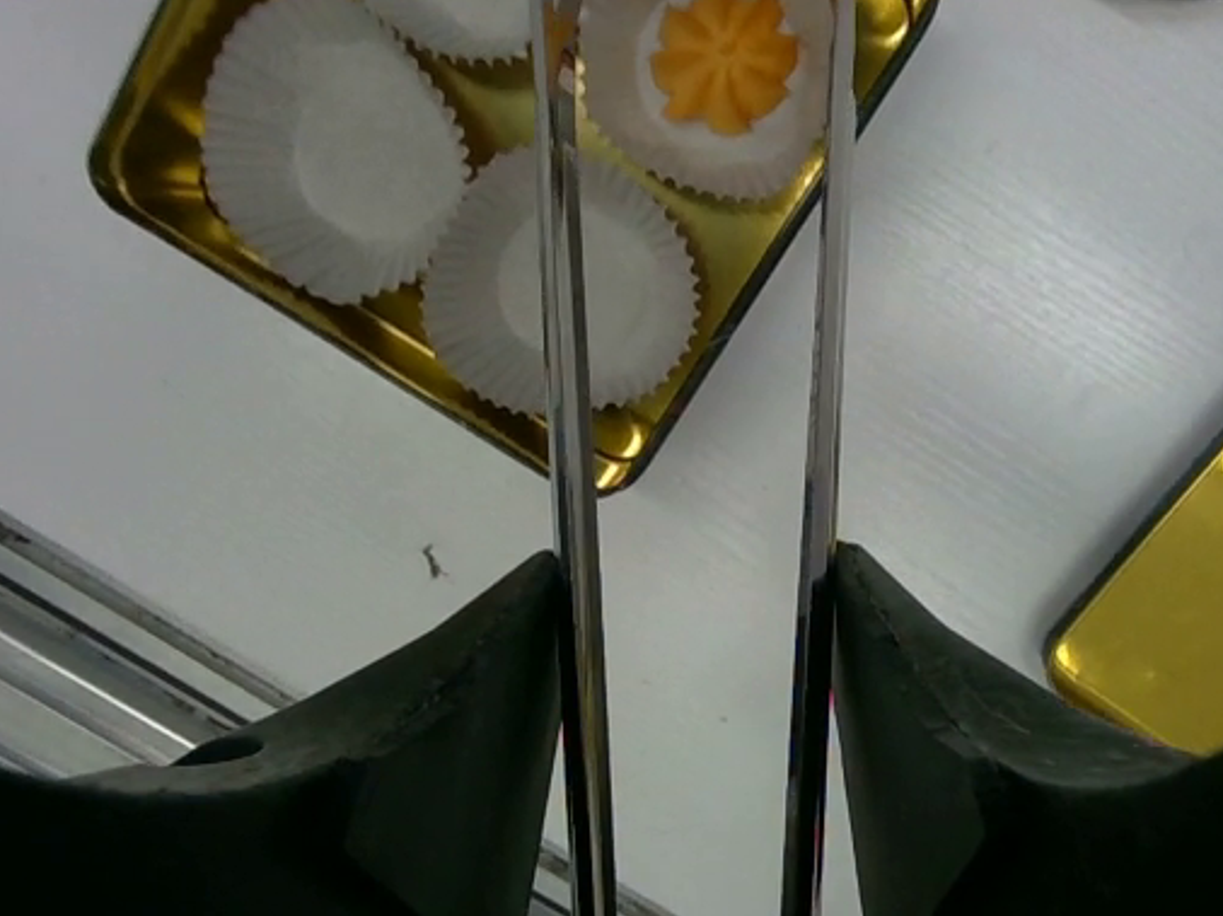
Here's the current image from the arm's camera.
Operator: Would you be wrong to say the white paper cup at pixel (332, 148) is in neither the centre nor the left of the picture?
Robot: yes
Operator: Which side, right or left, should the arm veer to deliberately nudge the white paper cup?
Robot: left
